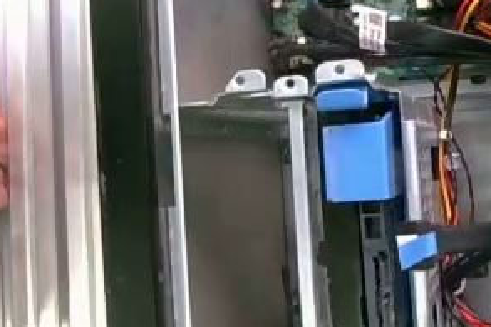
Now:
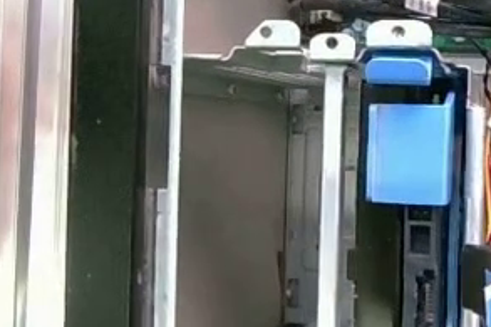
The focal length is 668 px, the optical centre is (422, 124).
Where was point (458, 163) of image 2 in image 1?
[399, 166]
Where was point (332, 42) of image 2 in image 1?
[290, 83]
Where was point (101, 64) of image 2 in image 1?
[117, 118]
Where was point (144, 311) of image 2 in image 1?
[166, 303]
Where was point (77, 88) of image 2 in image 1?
[101, 137]
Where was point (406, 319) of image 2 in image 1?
[369, 291]
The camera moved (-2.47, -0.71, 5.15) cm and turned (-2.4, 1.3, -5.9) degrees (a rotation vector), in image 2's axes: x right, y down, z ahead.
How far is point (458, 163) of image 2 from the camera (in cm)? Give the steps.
In image 1: (399, 166)
Lens distortion: small
Corrected for the turn = (399, 166) rotated by (2.4, -1.3, 5.9) degrees = (381, 135)
Shift in x = 381 - 458 = -77 px
Pixels from centre = 381 - 422 = -41 px
Depth = (focal length * move right - pixels from centre * move ahead) / shift = (668 * (-2.47) - (-41) * 5.15) / (-77) = (-1649.96 - (-211.15)) / (-77) = -1438.81 / (-77) = 18.7 cm
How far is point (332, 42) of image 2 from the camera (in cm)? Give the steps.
In image 1: (290, 83)
Lens distortion: small
Corrected for the turn = (290, 83) rotated by (2.4, -1.3, 5.9) degrees = (280, 40)
Shift in x = 280 - 332 = -52 px
Pixels from centre = 280 - 422 = -142 px
Depth = (focal length * move right - pixels from centre * move ahead) / shift = (668 * (-2.47) - (-142) * 5.15) / (-52) = (-1649.96 - (-731.3)) / (-52) = -918.66 / (-52) = 17.7 cm
